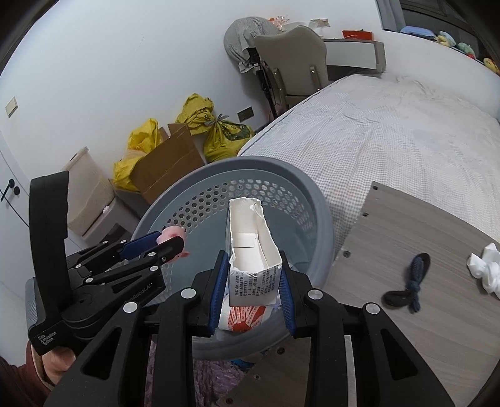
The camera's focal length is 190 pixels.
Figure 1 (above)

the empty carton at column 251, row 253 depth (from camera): 11.3 cm
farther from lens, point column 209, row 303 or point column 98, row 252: Point column 98, row 252
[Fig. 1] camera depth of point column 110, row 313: 7.9 cm
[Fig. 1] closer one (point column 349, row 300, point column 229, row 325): Point column 349, row 300
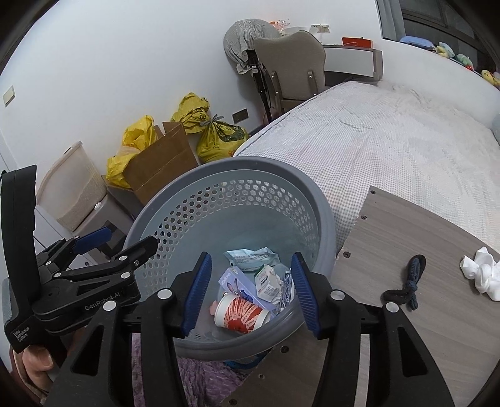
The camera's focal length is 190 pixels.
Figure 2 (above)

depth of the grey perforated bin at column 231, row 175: 29.6 cm
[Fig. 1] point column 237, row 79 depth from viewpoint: 125.3 cm
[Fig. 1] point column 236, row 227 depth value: 13.1 cm
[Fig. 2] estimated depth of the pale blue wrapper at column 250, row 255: 39.7 cm
